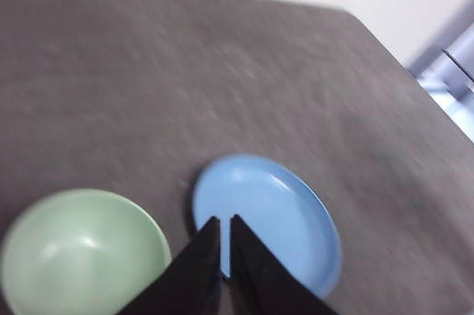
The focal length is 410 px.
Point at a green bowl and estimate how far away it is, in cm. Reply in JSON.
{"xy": [84, 250], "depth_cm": 39.7}
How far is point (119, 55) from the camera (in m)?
0.622
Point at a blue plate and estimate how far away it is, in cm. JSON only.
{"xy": [251, 187], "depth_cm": 54.9}
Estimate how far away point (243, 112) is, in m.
0.667
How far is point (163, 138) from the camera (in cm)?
54.9
